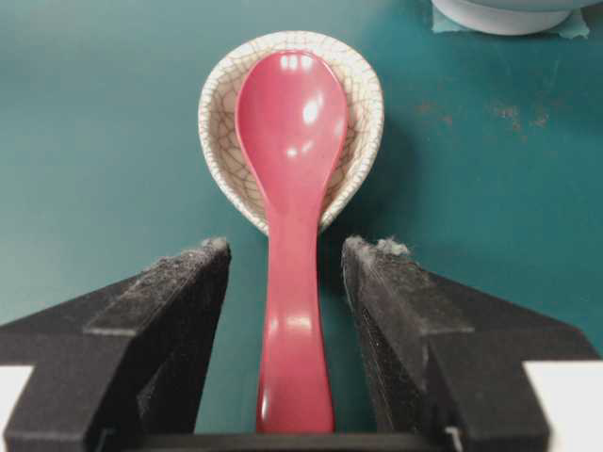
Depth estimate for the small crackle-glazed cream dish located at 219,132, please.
Somewhere near 20.3 cm.
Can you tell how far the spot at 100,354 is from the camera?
The camera is 8.2 cm from the spot at 100,354.
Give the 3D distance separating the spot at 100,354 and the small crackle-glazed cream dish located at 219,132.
Best guess: 13.1 cm.
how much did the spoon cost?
can't tell from the photo
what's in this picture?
a gripper's two dark fingers are on either side of a pinkish-red spoon resting on a small cream crackle-patterned dish, on a dark green surface.
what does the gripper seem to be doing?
picking up or placing a spoon
